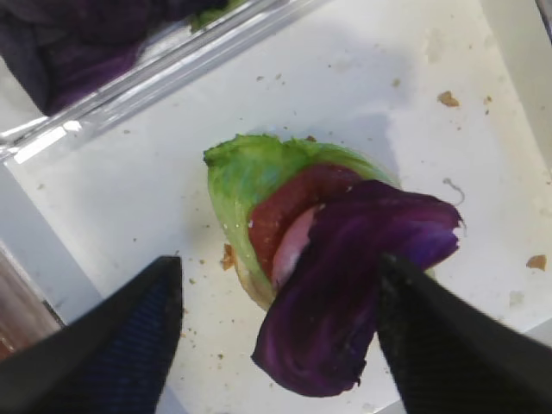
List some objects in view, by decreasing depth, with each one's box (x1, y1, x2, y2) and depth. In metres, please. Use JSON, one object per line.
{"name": "brown crumb", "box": [526, 254, 547, 271], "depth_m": 0.230}
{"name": "brown crumb", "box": [221, 243, 235, 271], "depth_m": 0.218}
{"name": "clear plastic container", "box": [5, 0, 552, 414], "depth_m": 0.207}
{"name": "brown crumb", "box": [437, 91, 460, 107], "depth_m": 0.207}
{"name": "green lettuce leaf", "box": [204, 135, 396, 309], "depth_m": 0.189}
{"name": "green lettuce leaf", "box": [191, 0, 245, 33], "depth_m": 0.187}
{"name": "purple cabbage leaf", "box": [0, 0, 228, 115], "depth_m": 0.182}
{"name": "pink ham slice", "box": [248, 164, 362, 288], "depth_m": 0.181}
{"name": "purple cabbage leaf", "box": [252, 180, 461, 397], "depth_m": 0.152}

